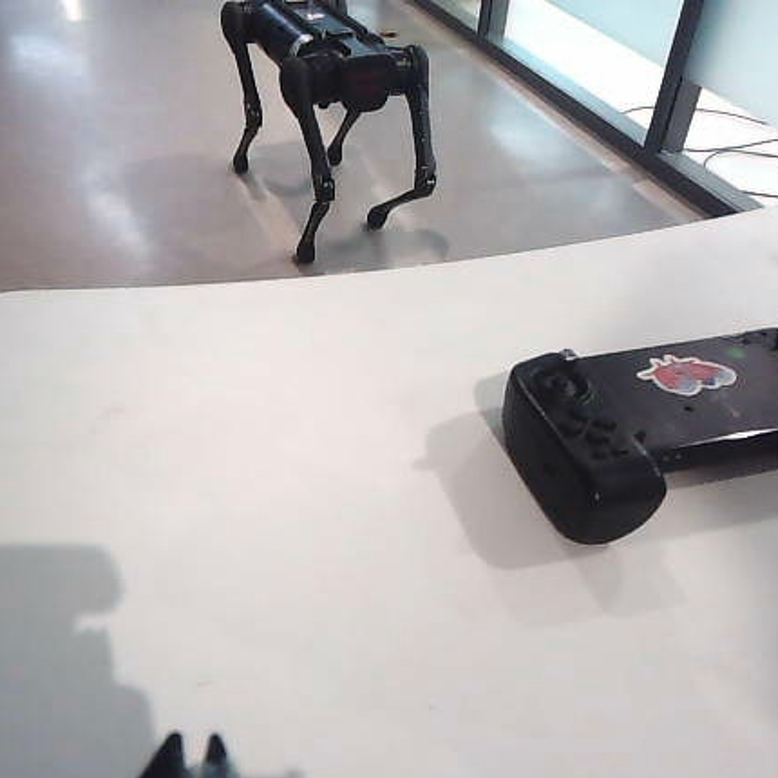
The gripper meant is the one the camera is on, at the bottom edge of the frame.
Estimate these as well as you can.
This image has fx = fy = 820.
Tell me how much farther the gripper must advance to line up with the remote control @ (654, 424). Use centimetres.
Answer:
30.3
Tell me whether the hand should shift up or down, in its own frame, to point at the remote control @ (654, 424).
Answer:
down
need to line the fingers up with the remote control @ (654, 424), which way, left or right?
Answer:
right
